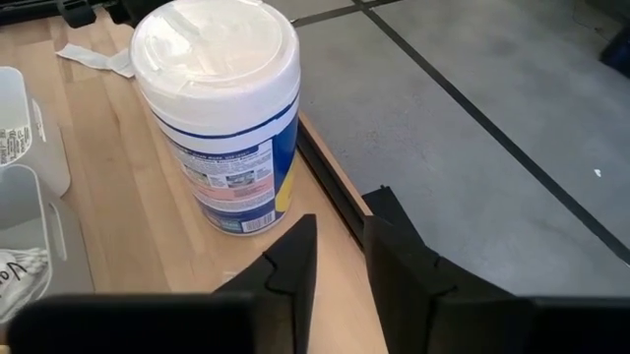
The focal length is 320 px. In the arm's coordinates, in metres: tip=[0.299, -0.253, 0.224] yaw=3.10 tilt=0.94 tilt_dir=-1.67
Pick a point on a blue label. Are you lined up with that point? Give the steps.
Blue label: pixel (232, 180)
Going straight down, the gripper lands at: (304, 329)
Gap right in the picture ≈ -0.064 m
Gap up in the picture ≈ 0.085 m
Picture right, in the arm's axes = (cos(yaw), sin(yaw)) = (cos(3.10), sin(3.10)) = (-0.999, 0.042)
Picture up, in the arm's axes = (-sin(yaw), cos(yaw)) = (-0.042, -0.999)
Move = gap right * picture right + gap up * picture up = -0.064 * (-0.999, 0.042) + 0.085 * (-0.042, -0.999) = (0.060, -0.088) m
New position = tip + move = (0.299, -0.253) + (0.060, -0.088) = (0.359, -0.341) m
Distance to move = sqrt(0.060^2 + (-0.088)^2) = 0.107 m
Lined up (within 0.02 m)? 0.107 >= 0.02, so no
